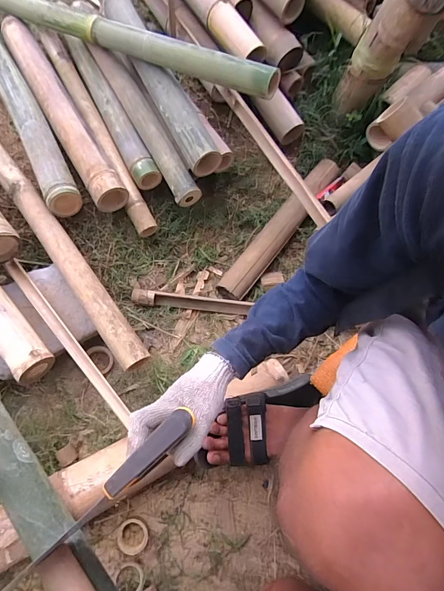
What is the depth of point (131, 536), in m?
0.577
